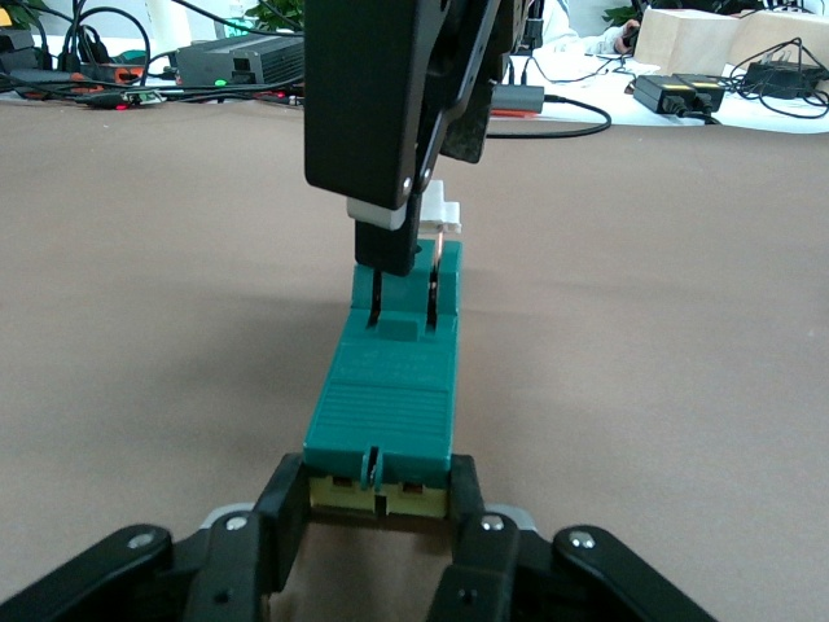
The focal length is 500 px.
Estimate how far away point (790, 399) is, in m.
0.203
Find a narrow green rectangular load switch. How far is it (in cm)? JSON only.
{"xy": [378, 441], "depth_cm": 14.6}
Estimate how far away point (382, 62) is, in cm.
12.8
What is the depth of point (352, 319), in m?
0.192
